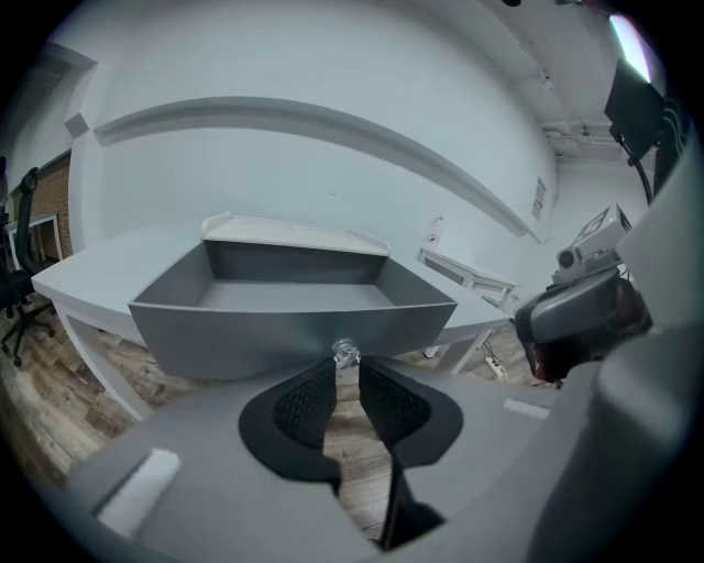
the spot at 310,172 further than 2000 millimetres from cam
no
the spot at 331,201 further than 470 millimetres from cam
yes
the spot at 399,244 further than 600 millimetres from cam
yes
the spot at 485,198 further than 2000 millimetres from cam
no
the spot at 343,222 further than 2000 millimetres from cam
no
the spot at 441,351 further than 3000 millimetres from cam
no
